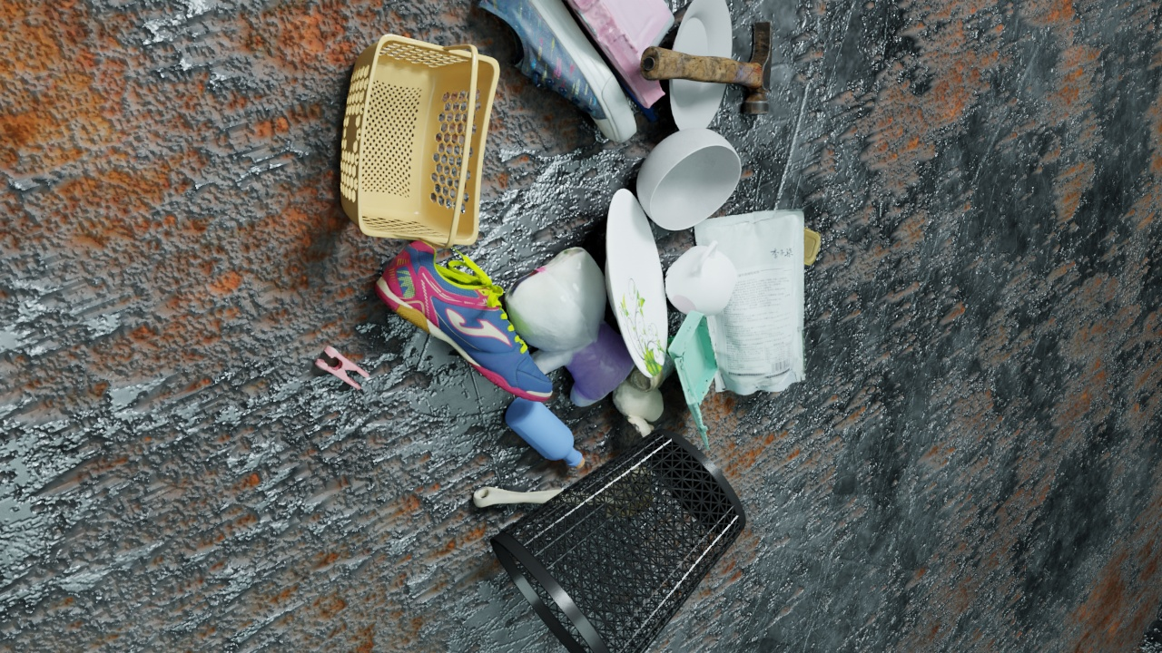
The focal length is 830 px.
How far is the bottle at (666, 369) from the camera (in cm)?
110.7
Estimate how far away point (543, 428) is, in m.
1.024
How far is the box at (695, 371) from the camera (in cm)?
111.1
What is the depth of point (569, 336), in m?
0.970
